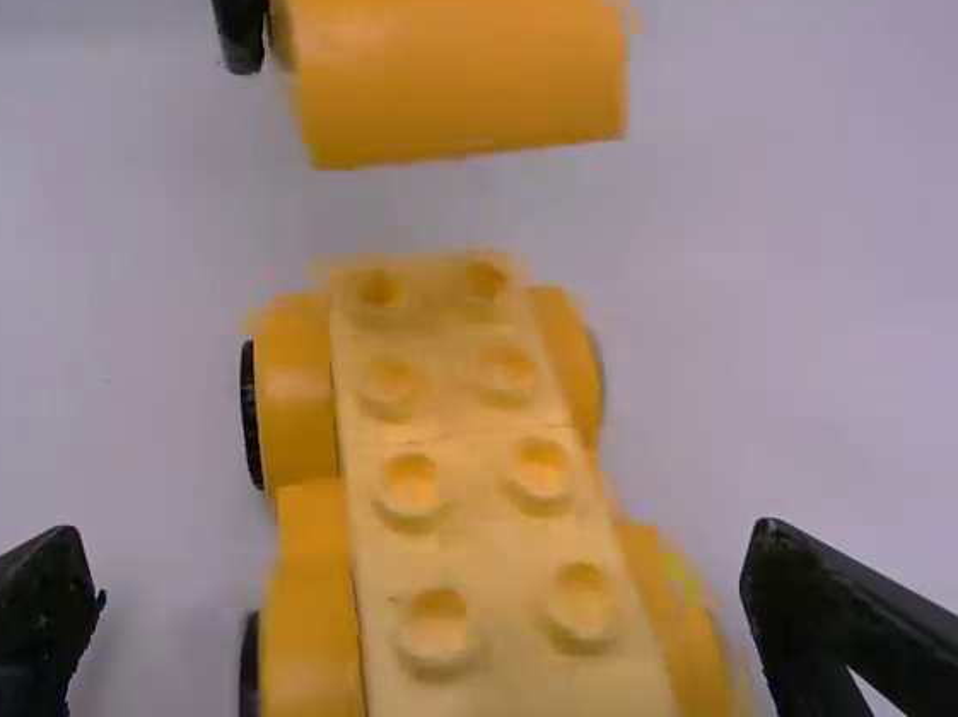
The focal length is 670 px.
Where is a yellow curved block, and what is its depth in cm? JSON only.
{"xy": [296, 417], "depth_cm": 9.2}
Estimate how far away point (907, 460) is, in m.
0.134
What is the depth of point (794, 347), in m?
0.153
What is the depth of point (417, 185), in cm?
18.7
